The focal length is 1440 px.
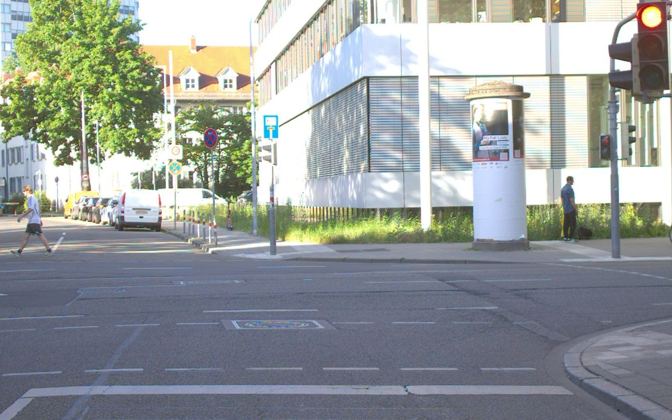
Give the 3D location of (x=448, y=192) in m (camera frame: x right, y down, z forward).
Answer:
(3.67, -0.56, 47.23)

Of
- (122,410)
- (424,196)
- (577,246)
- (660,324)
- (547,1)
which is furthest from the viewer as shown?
(547,1)

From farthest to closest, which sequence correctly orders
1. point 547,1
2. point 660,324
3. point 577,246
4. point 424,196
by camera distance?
1. point 547,1
2. point 424,196
3. point 577,246
4. point 660,324

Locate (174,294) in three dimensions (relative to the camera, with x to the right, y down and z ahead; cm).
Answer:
(-244, 128, 2178)

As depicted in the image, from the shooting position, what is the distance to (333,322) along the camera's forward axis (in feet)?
56.1

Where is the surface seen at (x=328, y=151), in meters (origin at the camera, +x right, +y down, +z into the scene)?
(-0.34, -2.48, 61.99)

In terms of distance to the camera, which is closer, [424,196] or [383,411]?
[383,411]

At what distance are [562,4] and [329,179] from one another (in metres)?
16.3

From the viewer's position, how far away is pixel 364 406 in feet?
34.9

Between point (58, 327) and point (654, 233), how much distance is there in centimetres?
2650

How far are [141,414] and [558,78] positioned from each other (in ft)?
128

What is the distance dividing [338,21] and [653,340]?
44.5 meters

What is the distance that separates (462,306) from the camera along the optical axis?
63.1 feet

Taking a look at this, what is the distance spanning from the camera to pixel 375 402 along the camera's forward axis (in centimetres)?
1094

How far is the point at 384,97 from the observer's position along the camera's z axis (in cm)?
4702

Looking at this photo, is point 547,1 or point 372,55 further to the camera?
point 547,1

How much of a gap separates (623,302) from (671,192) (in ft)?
96.7

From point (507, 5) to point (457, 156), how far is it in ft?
17.1

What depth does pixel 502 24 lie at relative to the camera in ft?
155

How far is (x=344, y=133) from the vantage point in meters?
56.1

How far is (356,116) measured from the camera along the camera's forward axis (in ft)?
174

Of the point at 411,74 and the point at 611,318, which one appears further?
the point at 411,74

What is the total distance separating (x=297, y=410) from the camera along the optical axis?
10655 millimetres
